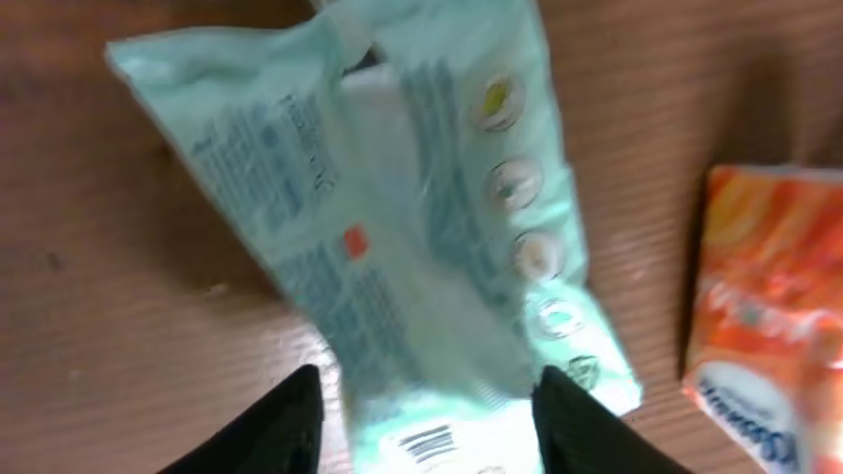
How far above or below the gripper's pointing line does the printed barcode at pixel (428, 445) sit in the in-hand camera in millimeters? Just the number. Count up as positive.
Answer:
-14
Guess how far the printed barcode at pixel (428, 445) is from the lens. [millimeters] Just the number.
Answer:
98
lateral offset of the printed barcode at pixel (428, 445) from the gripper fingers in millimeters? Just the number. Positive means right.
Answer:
+2
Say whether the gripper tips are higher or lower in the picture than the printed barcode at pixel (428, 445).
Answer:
higher
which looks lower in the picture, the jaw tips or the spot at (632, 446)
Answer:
the spot at (632, 446)
